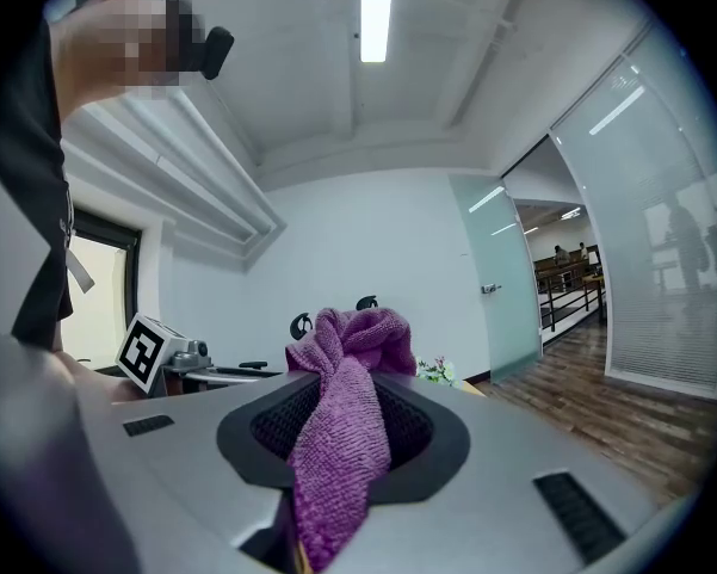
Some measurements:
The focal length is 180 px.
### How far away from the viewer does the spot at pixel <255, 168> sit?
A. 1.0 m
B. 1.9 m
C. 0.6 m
B.

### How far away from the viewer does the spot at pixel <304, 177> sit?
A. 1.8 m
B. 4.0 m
A.

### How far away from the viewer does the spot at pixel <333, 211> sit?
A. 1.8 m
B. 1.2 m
A.

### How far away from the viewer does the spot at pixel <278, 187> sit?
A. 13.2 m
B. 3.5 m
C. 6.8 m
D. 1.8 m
D.

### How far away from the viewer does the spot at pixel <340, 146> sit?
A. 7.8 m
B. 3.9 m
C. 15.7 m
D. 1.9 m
D.

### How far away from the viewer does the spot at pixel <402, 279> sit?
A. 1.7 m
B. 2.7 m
A.

